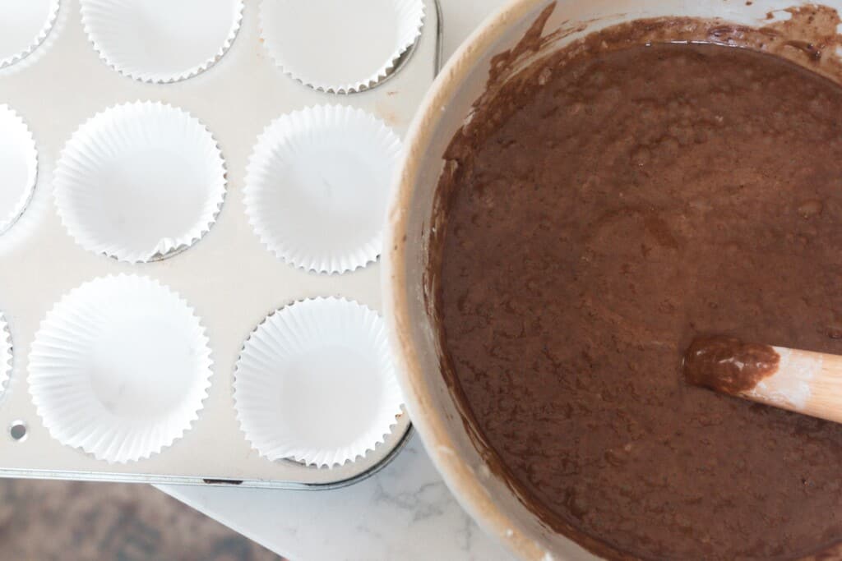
[request] width of the white paper cupcake liner seen at (119, 367)?
Options: 69 millimetres | 146 millimetres
[reply] 69 millimetres
